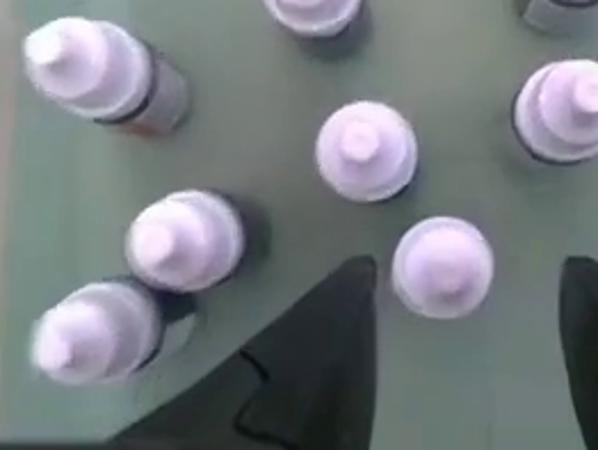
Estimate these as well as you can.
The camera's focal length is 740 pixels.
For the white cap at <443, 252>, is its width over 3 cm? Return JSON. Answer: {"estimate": false}
